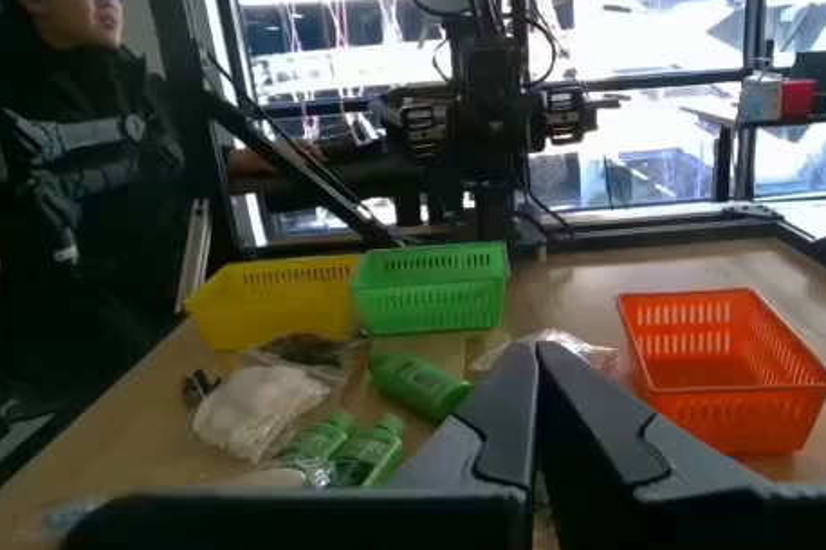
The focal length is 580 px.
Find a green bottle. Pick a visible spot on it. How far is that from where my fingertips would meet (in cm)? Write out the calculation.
Where the fingertips would meet: pixel (542, 360), depth ~ 10.9 cm
Green bottle: pixel (412, 381), depth ~ 44.1 cm
Ahead = object depth - fingertip depth = 44.1 - 10.9 = 33.2 cm
Right of the fingertips ~ -6.6 cm
Down from the fingertips ~ 7.3 cm
Distance = sqrt(ahead**2 + right**2 + down**2) = sqrt(33.2**2 + (-6.6)**2 + 7.3**2) = 34.6 cm
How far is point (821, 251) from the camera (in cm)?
66.1
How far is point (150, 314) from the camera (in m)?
0.800
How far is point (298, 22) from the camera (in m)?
3.335
